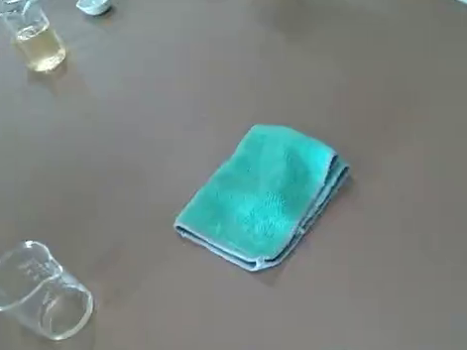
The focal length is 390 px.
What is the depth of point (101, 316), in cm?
33.7
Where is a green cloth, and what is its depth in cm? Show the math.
Location: (261, 200)
Edge pixels: (218, 253), (309, 137)
Apparent size = sqrt((309 - 218)^2 + (253 - 137)^2) = 147 px
Physical size ≈ 14.4 cm
Distance = focal length * physical size / apparent size = 390 * 14.4 / 147 = 38.2 cm
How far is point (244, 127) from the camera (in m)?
0.451
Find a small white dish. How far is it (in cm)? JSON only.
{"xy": [93, 4], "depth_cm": 73.2}
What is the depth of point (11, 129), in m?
0.557
